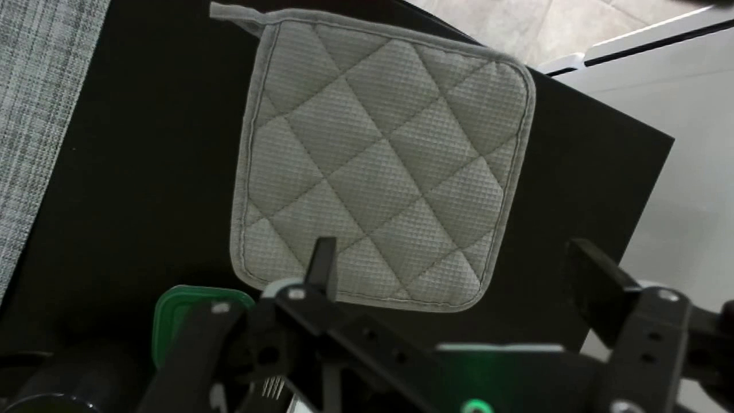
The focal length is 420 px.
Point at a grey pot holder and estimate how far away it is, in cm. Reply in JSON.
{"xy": [386, 125], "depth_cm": 31.2}
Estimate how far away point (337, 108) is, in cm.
30.7
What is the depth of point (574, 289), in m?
0.15
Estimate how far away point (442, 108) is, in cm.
31.4
